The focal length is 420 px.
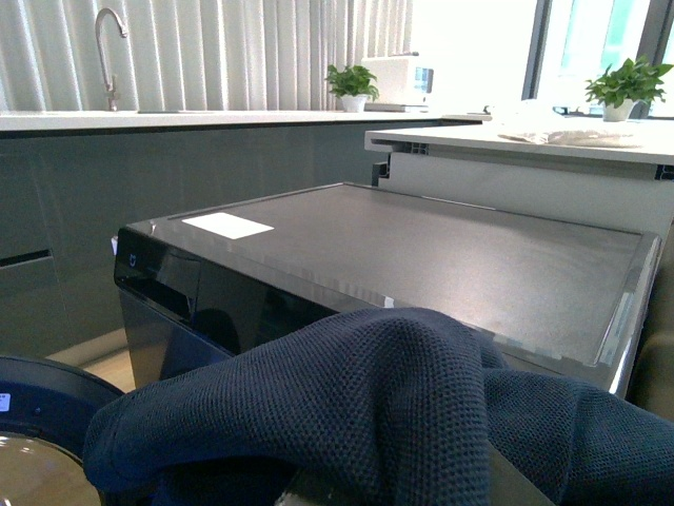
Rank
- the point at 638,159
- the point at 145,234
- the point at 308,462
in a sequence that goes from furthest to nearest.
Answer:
the point at 638,159
the point at 145,234
the point at 308,462

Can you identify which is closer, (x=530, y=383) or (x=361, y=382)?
(x=361, y=382)

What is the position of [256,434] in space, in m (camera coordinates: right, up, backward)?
(-0.013, -0.029, -0.069)

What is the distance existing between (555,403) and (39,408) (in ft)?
1.896

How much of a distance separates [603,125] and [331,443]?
80.6 centimetres

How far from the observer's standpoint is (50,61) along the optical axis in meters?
1.429

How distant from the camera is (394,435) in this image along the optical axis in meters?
0.066

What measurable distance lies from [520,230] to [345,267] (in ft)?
1.005

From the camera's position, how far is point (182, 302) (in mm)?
474

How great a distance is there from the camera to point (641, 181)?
615 millimetres

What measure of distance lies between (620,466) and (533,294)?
0.341 metres

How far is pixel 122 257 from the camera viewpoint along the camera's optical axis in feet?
1.765

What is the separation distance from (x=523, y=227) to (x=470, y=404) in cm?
62.6

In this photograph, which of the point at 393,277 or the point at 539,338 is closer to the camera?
the point at 539,338

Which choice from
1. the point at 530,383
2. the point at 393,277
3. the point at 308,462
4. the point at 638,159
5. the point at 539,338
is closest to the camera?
the point at 308,462

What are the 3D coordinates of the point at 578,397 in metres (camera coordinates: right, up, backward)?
(0.055, -0.032, -0.095)

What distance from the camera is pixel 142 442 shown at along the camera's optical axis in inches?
3.34

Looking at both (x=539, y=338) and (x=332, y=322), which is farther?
(x=539, y=338)

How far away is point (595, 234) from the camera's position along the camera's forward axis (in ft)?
1.971

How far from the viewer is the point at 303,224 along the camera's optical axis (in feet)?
2.007

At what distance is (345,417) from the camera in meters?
0.067

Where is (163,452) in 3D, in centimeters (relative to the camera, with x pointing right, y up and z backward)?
(-3.4, -3.8, -8.2)

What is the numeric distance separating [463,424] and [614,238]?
63.5cm
